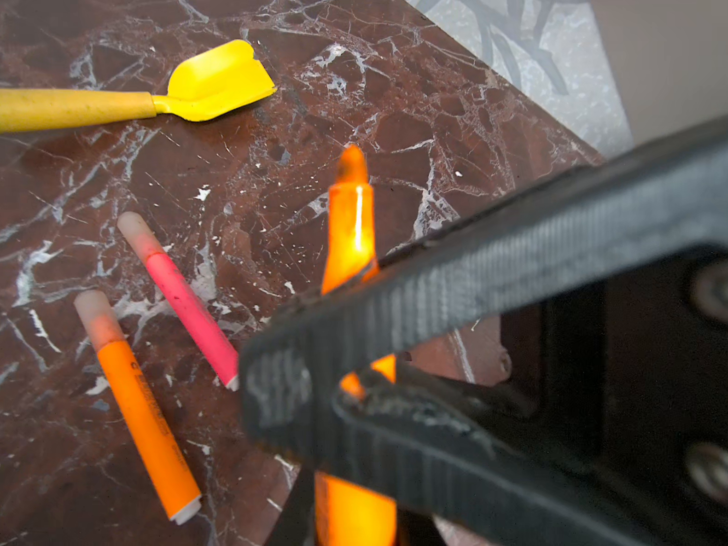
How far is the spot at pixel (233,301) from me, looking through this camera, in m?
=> 0.215 meters
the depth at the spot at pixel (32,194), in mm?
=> 209 millimeters
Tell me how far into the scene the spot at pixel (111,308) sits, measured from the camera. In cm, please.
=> 19.0 centimeters
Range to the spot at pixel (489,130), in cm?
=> 37.1 centimeters
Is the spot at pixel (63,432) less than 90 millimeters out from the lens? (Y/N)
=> N
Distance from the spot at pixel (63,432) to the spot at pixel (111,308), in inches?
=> 2.6 inches
